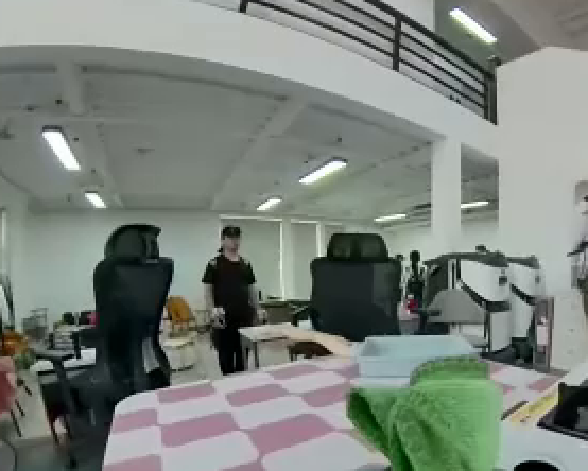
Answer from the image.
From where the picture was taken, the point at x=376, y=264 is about six feet away.
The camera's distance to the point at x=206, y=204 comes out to twenty-one feet.
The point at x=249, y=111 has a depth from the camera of twelve feet.
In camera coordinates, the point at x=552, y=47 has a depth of nine feet.
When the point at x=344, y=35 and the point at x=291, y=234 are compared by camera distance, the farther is the point at x=291, y=234.
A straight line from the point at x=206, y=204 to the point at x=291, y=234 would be six feet long.
